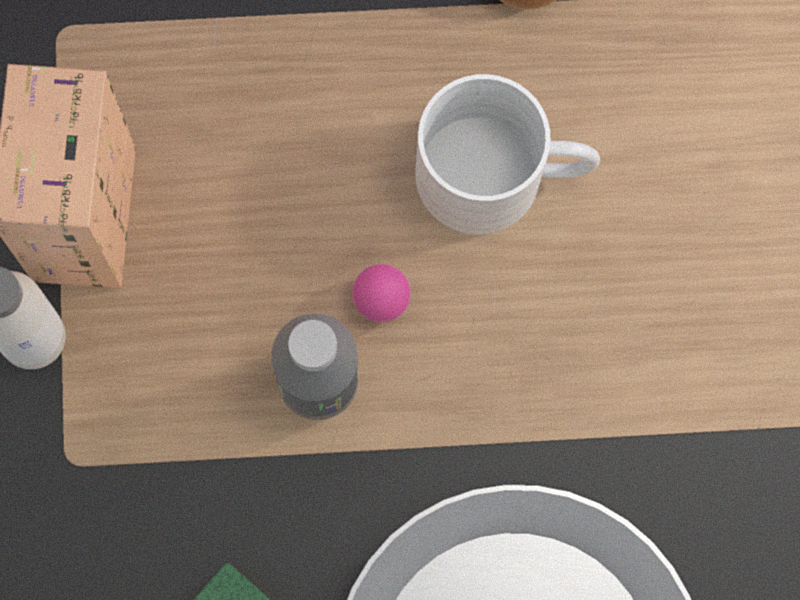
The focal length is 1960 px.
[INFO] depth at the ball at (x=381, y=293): 1.31 m
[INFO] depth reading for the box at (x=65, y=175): 1.20 m
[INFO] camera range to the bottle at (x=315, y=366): 1.22 m
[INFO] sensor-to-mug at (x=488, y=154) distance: 1.37 m
